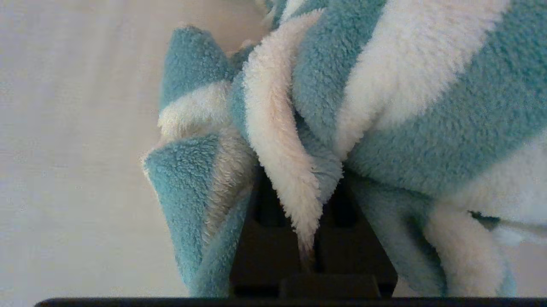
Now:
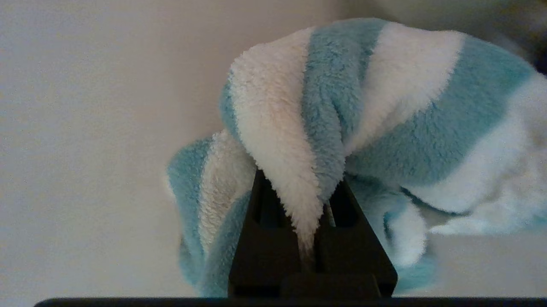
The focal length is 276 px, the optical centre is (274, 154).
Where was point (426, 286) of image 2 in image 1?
out of view
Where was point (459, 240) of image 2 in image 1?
out of view
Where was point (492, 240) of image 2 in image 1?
out of view
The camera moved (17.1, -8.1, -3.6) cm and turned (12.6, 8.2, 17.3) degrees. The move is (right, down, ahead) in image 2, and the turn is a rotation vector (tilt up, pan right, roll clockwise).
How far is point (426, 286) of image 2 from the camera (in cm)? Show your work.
Match in image 1: out of view, so can't triangulate
Depth by eye ≈ 19.8 cm
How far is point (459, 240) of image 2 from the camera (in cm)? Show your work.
Match in image 1: out of view, so can't triangulate
Depth by eye ≈ 21.3 cm
